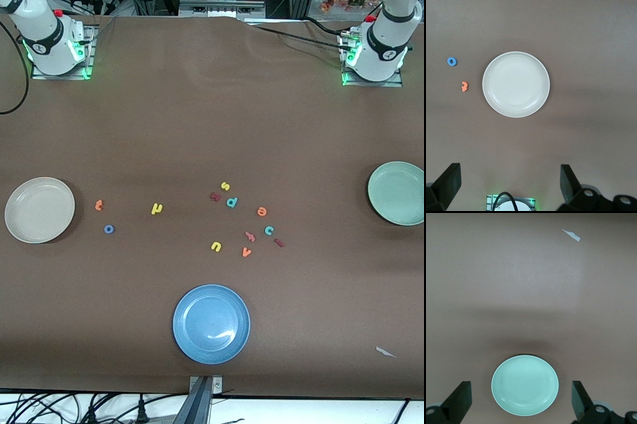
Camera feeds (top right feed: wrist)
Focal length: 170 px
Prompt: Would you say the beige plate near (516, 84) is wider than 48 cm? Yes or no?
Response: no

